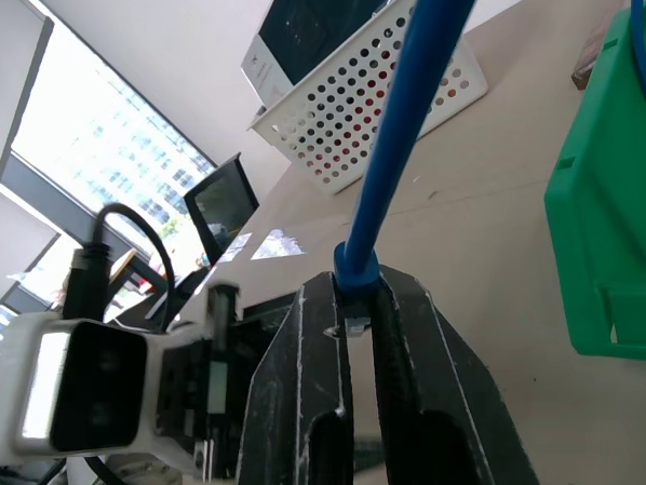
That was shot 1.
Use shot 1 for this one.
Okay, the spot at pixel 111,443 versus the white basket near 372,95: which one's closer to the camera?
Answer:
spot at pixel 111,443
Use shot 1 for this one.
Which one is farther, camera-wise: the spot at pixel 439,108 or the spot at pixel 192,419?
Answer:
spot at pixel 439,108
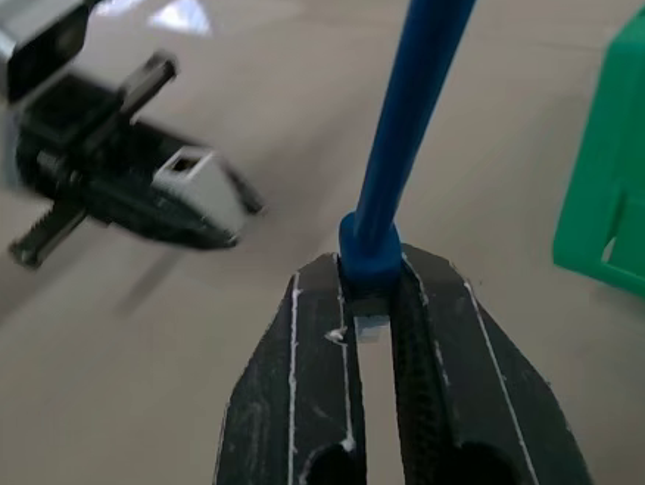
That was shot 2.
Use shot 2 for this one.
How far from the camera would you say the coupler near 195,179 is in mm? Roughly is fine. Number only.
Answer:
232
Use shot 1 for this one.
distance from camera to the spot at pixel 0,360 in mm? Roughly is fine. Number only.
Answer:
132
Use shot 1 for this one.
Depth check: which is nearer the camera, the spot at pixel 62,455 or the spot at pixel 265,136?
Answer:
spot at pixel 62,455
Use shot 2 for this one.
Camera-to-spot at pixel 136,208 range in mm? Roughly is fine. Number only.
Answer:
237
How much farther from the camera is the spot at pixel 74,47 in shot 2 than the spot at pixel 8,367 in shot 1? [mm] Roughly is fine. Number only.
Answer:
94
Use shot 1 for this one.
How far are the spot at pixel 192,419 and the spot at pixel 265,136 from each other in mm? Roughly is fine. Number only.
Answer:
402
